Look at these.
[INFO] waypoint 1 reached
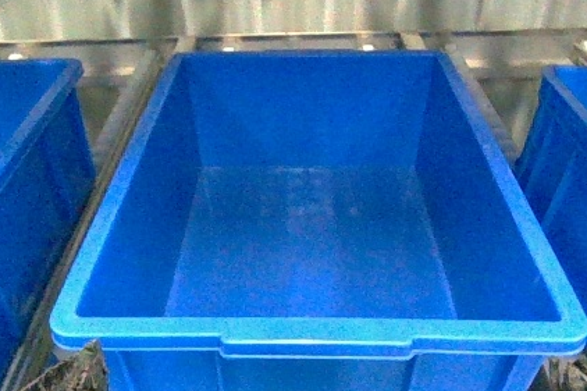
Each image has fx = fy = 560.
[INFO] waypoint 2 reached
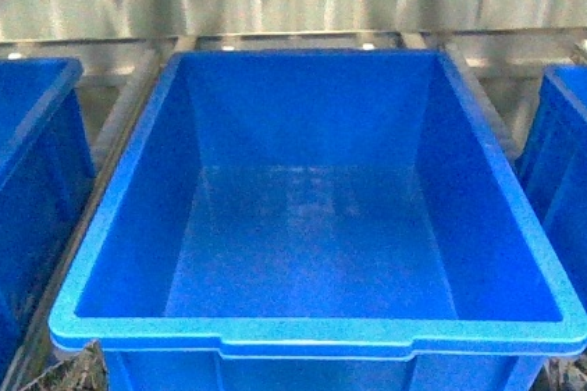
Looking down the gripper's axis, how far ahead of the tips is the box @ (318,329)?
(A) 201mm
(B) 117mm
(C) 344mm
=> A
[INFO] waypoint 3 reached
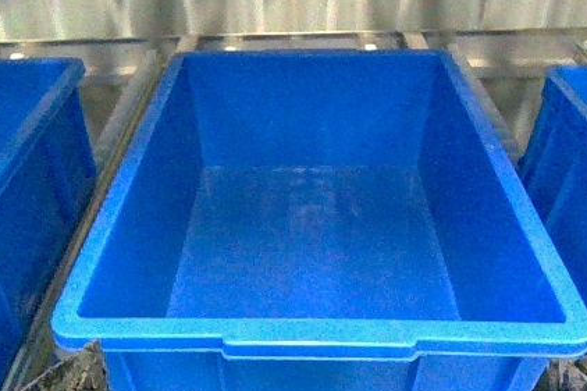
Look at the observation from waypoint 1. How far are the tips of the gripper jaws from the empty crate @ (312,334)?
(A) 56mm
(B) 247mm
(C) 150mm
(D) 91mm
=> B
